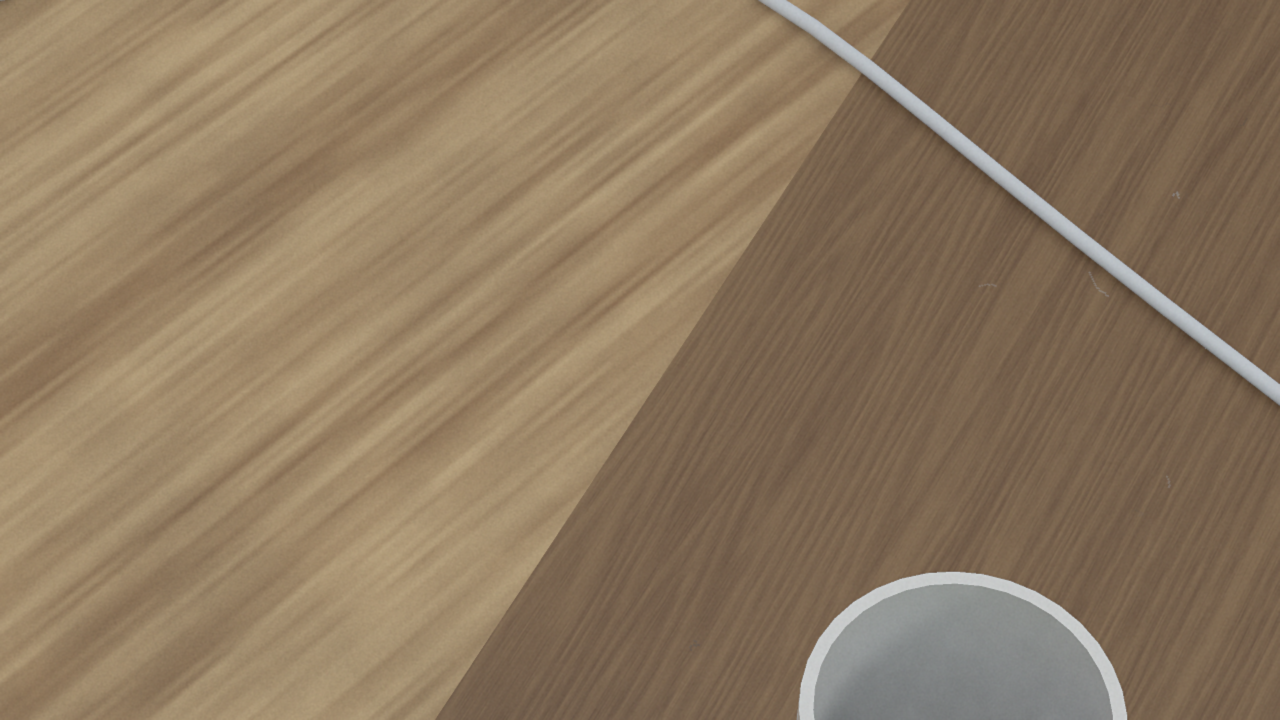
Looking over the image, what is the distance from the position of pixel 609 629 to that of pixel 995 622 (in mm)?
133

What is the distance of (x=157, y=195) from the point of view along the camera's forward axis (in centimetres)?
83.5

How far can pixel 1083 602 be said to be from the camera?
76.3 centimetres

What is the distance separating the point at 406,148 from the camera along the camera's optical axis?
84.7 centimetres

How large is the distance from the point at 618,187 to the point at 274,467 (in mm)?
132

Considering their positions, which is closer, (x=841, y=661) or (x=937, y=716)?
(x=841, y=661)

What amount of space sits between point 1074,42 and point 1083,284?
0.090 m

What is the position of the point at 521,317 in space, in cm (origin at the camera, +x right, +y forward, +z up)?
(-3.3, 81.3, 1.2)

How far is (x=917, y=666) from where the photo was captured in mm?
675

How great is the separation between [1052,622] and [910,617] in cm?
3.2

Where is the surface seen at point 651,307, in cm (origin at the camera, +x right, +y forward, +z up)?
(0.3, 81.6, 1.5)

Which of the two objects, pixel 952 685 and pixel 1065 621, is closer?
pixel 1065 621

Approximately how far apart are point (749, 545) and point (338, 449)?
4.44 inches

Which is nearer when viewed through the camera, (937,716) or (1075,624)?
(1075,624)

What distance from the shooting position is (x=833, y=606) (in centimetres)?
76.1

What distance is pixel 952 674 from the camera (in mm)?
678

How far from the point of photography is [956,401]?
0.799m

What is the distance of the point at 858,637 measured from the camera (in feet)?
2.132

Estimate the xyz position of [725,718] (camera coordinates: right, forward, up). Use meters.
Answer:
(0.022, 0.742, -0.090)

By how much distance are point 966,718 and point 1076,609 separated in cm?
8.0

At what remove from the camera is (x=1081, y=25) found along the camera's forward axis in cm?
87.8
